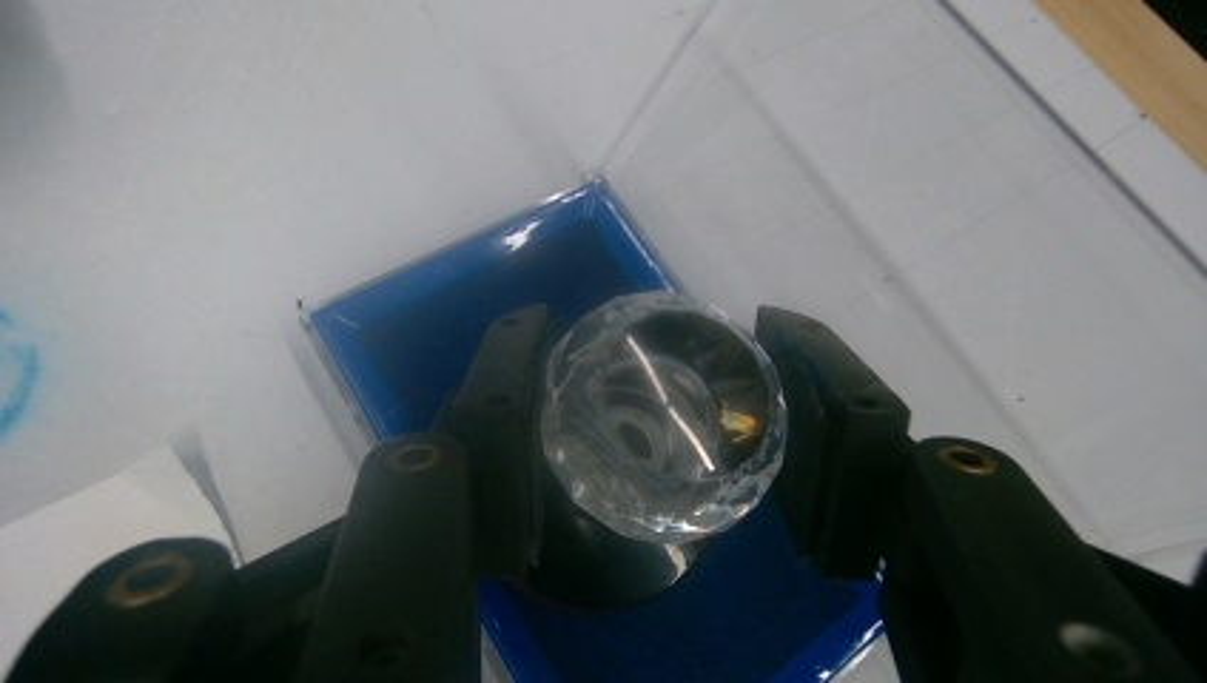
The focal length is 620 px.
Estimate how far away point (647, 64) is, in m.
0.21
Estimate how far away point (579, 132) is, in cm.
19.7
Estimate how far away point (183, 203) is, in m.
0.17
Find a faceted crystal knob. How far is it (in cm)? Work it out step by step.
Location: (664, 416)
Edge pixels: (663, 294), (663, 542)
Span in the image = 542 - 294 = 248 px
True span ≈ 3.6 cm
Depth = focal length · true span / span in the image = 620 · 3.6 / 248 = 9.0 cm
